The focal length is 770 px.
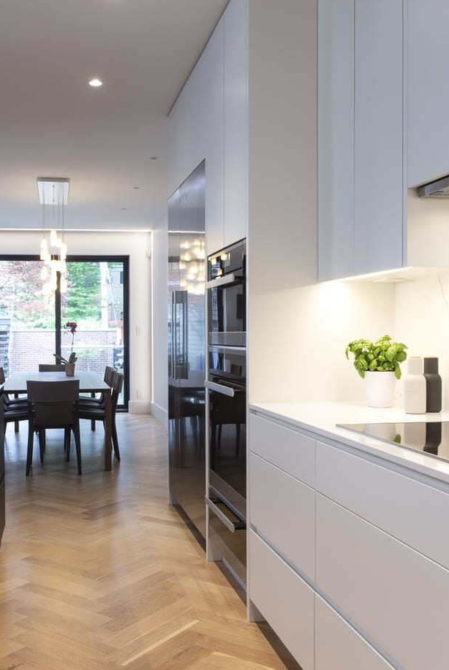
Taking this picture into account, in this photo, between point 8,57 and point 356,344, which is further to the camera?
point 8,57

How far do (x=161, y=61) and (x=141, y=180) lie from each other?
3.21m

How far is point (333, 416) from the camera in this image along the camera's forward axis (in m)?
2.53

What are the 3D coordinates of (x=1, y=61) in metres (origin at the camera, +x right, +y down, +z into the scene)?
(-1.16, -1.42, 4.16)

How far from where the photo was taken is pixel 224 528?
3.48 metres

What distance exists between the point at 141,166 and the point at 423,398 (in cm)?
470

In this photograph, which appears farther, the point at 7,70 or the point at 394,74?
the point at 7,70

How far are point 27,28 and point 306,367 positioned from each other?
2.09m

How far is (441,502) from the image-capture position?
4.92 feet

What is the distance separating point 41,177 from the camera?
23.9 ft

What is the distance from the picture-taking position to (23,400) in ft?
24.9

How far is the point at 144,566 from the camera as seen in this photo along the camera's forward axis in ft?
12.4

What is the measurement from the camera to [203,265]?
3.96m

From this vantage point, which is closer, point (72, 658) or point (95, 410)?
point (72, 658)

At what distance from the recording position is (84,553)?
401 cm

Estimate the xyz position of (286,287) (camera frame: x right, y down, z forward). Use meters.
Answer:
(0.24, -0.18, 3.00)

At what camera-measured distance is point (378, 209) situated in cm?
244

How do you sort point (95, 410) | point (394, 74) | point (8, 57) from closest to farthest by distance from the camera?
point (394, 74) < point (8, 57) < point (95, 410)

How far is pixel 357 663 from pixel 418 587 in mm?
467

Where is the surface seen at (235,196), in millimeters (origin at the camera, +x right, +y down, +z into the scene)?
(45, -570, 3240)

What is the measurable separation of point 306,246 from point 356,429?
109cm

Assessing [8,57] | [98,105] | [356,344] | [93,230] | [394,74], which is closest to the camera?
[394,74]

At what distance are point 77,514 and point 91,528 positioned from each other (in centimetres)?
39
